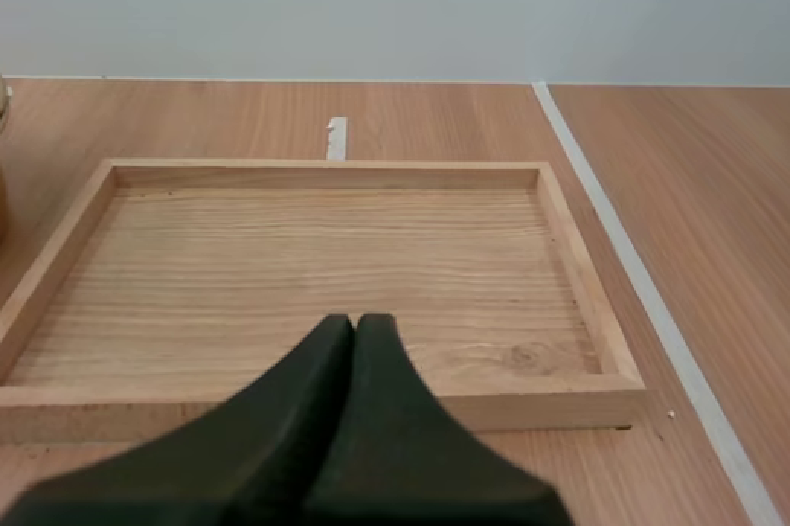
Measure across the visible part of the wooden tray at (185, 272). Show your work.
Physical size ~ 25.9 cm
Edge pixels: (7, 303), (601, 287)
Apparent size = sqrt((601 - 7)**2 + (303 - 287)**2) = 594 px
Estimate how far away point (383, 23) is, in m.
0.458
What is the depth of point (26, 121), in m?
0.408
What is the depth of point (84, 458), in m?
0.219
